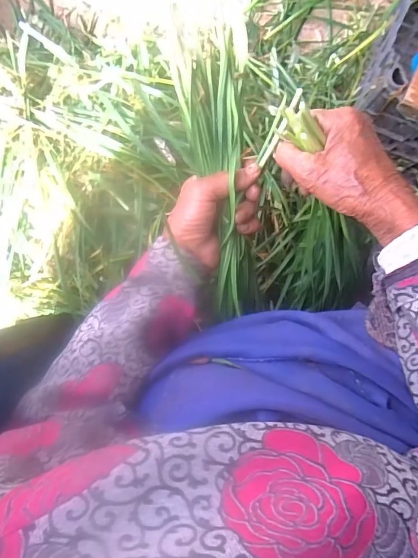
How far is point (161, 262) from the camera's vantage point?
0.377 m

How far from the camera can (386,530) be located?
0.198 m

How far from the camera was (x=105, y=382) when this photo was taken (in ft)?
1.133

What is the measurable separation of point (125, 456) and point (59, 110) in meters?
0.503

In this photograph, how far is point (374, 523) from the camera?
0.639 feet

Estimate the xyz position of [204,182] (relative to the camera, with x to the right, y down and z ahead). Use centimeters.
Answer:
(-0.4, -8.8, 36.6)

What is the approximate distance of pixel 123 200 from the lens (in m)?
0.558

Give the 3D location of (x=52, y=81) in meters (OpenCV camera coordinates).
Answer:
(-0.234, -0.296, 0.605)

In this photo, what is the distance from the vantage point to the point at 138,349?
0.363m

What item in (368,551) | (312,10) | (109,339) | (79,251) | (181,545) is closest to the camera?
(181,545)

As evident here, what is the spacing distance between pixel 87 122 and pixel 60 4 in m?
0.466

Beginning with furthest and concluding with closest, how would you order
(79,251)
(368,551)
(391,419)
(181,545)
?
1. (79,251)
2. (391,419)
3. (368,551)
4. (181,545)

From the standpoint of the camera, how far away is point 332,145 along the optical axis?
1.093 feet

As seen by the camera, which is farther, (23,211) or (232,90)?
(23,211)

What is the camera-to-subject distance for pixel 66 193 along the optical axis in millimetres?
529

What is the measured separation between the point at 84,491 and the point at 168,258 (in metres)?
0.230

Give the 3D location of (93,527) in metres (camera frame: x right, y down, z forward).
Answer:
(-0.050, 0.106, 0.171)

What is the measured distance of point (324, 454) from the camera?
0.710ft

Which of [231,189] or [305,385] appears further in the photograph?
[231,189]

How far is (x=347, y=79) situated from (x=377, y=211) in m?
0.586

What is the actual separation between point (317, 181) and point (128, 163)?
0.309 meters

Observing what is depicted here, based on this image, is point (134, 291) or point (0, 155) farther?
point (0, 155)

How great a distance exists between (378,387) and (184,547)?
218 millimetres
